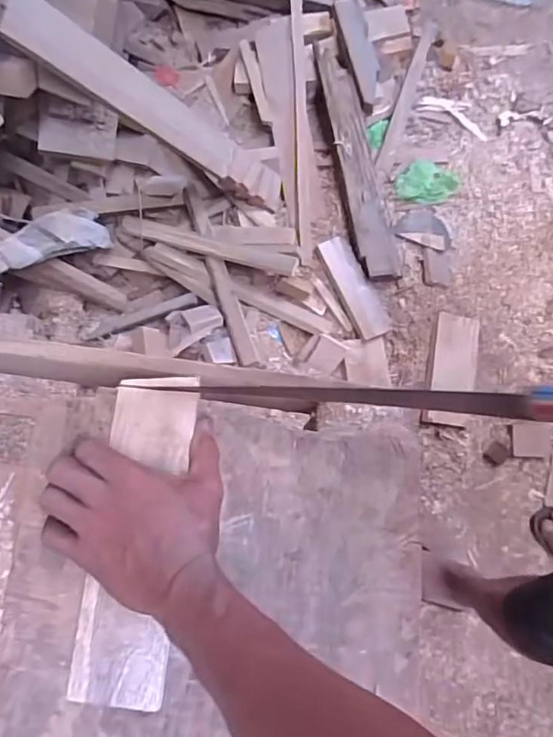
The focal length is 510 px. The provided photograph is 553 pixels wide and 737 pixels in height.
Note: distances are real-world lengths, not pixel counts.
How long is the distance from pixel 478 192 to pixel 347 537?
1.20 metres

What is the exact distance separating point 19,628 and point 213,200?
104.4cm

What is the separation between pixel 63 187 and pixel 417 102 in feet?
3.16

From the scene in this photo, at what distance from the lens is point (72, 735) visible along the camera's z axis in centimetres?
40.8

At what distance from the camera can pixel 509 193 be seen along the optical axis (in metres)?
1.40

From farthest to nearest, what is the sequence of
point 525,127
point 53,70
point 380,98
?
point 525,127, point 380,98, point 53,70

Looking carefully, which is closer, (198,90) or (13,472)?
(13,472)

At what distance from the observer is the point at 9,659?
0.42 m

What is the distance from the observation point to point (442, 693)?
1.11 meters

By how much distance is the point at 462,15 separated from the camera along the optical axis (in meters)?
1.61

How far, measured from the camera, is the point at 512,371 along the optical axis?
126.7 centimetres

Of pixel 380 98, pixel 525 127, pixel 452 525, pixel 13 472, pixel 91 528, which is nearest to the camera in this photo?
pixel 91 528

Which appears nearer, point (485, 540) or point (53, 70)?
point (53, 70)

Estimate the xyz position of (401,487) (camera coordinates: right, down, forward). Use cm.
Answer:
(11.0, 10.6, 48.2)

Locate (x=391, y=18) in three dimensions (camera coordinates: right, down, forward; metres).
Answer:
(0.324, -1.031, 1.497)

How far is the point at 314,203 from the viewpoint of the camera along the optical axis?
1.25m

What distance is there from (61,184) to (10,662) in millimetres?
993

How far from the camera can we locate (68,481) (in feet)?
1.33

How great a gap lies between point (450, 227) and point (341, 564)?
1.07 m

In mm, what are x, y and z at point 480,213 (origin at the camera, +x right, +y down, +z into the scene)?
(516, -409, 1360)

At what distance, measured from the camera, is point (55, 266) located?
1044 millimetres

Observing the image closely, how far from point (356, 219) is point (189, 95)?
0.59 meters
